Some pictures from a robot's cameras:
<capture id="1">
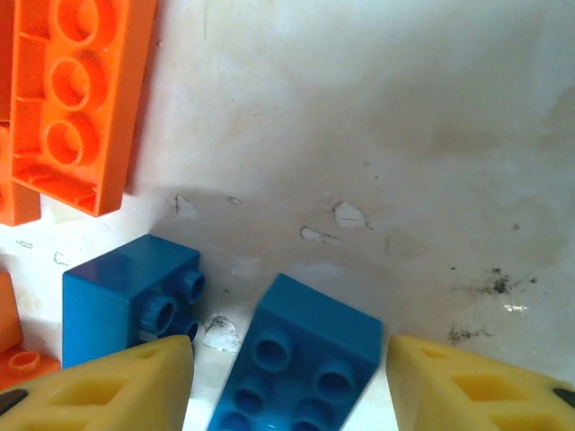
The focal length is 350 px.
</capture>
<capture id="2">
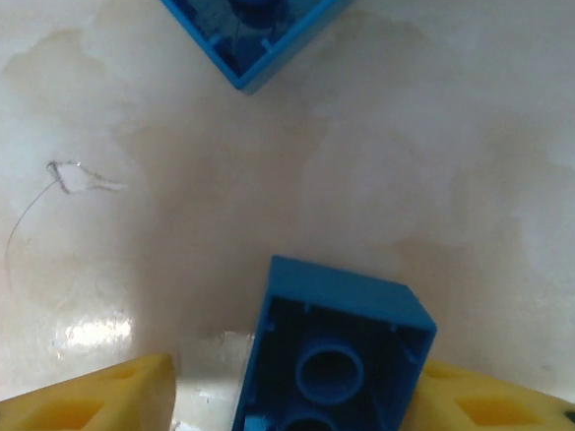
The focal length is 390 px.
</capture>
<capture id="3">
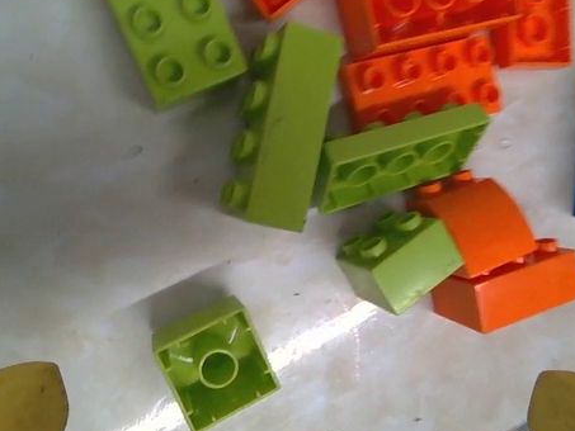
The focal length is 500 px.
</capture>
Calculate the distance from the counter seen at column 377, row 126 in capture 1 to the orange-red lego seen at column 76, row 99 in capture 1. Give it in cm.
8.0 cm

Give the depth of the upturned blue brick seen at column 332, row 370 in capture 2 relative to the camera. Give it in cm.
7.6 cm

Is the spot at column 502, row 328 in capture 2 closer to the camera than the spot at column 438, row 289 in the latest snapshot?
yes

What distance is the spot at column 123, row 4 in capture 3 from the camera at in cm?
15.0 cm

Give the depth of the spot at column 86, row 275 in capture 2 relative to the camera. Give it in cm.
9.1 cm

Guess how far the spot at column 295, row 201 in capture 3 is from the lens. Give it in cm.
15.6 cm

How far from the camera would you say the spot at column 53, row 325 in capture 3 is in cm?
16.8 cm

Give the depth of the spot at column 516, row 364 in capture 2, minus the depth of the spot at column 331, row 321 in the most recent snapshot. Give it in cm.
-9.9 cm

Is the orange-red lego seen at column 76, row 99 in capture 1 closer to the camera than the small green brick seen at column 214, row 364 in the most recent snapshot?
yes

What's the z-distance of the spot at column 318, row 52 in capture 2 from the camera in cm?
8.0 cm

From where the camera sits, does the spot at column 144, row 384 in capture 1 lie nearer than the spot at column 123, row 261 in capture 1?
yes

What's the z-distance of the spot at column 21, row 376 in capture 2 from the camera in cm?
9.8 cm

